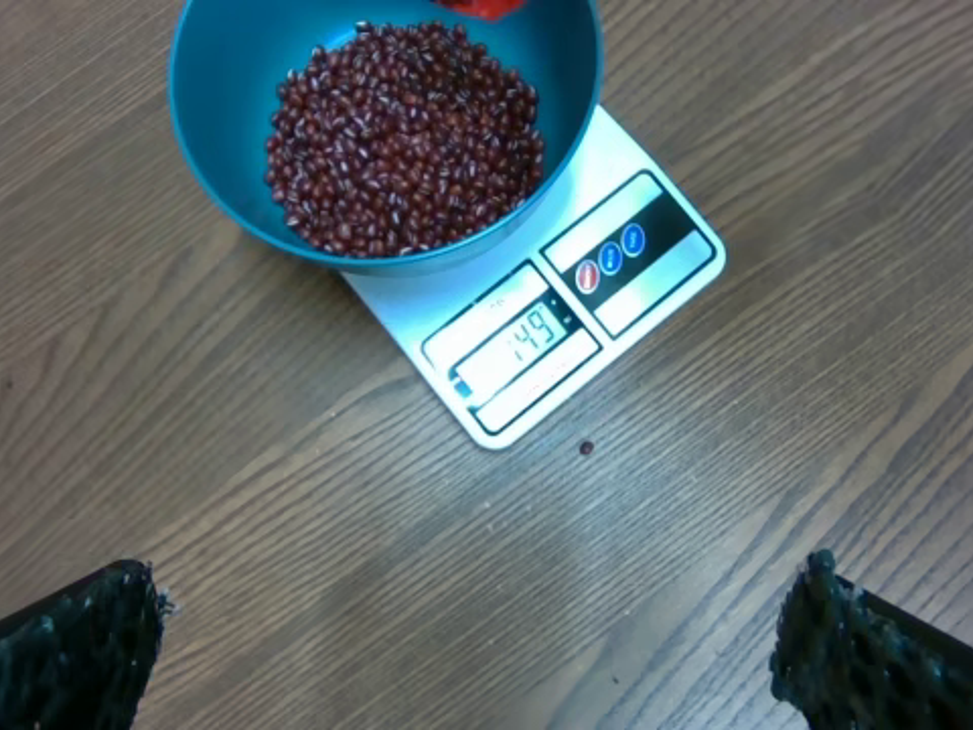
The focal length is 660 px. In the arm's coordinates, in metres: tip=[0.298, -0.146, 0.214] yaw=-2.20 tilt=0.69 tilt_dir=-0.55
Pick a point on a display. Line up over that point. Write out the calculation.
Display: at (534, 333)
Going straight down, the gripper lands at: (507, 545)
Gap right in the image ≈ 0.012 m
Gap up in the image ≈ 0.097 m
Image right, in the arm's axes = (cos(yaw), sin(yaw)) = (cos(-2.20), sin(-2.20)) = (-0.589, -0.808)
Image up, in the arm's axes = (-sin(yaw), cos(yaw)) = (0.808, -0.589)
Move = gap right * image right + gap up * image up = 0.012 * (-0.589, -0.808) + 0.097 * (0.808, -0.589) = (0.071, -0.067) m
New position = tip + move = (0.298, -0.146) + (0.071, -0.067) = (0.369, -0.213) m
Distance to move = sqrt(0.071^2 + (-0.067)^2) = 0.098 m
Lined up before the move (within 0.02 m)? 0.098 >= 0.02, so no
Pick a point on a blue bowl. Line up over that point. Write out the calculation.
Blue bowl: at (246, 39)
Going straight down, the gripper lands at: (507, 545)
Gap right in the image ≈ -0.115 m
Gap up in the image ≈ 0.217 m
Image right, in the arm's axes = (cos(yaw), sin(yaw)) = (cos(-2.20), sin(-2.20)) = (-0.589, -0.808)
Image up, in the arm's axes = (-sin(yaw), cos(yaw)) = (0.808, -0.589)
Move = gap right * image right + gap up * image up = -0.115 * (-0.589, -0.808) + 0.217 * (0.808, -0.589) = (0.243, -0.035) m
New position = tip + move = (0.298, -0.146) + (0.243, -0.035) = (0.541, -0.181) m
Distance to move = sqrt(0.243^2 + (-0.035)^2) = 0.246 m
Lined up before the move (within 0.02 m)? 0.246 >= 0.02, so no
